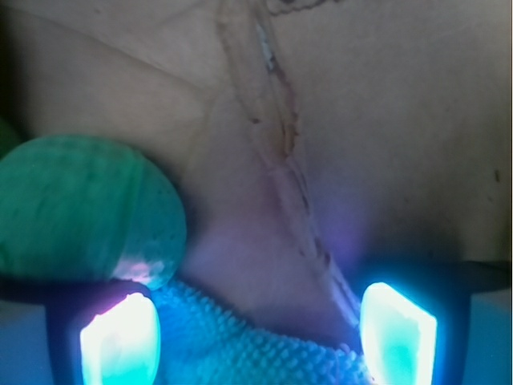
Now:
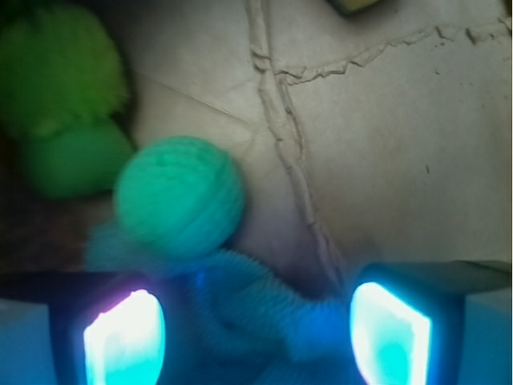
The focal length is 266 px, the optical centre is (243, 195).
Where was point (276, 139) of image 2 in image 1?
[250, 120]
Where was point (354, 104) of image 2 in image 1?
[388, 59]
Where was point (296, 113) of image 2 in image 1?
[284, 69]
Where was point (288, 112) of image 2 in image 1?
[271, 70]
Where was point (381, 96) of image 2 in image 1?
[432, 48]
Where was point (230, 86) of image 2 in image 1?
[163, 16]
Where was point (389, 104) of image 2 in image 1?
[445, 64]
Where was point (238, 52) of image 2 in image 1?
out of view
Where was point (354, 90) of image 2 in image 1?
[389, 33]
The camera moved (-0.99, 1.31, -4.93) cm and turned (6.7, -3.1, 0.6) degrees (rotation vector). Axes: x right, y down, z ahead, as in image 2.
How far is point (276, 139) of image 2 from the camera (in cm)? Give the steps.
In image 1: (250, 120)
Lens distortion: small
With the camera's turn undone = (250, 120) rotated by (-6.7, 3.1, -0.6) degrees = (263, 152)
Shift in x = 263 − 276 = -13 px
Pixels from centre = 263 − 243 = 20 px
Depth = (focal length × move right − pixels from centre × move ahead) ÷ shift = (266 × (-0.99) − 20 × (-4.93)) ÷ (-13) = (-263.34 − (-98.6)) ÷ (-13) = -164.74 ÷ (-13) = 12.7 cm
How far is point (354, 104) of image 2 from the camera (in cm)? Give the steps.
In image 1: (388, 59)
Lens distortion: too large to triangulate
Depth by eye ≈ 11.1 cm
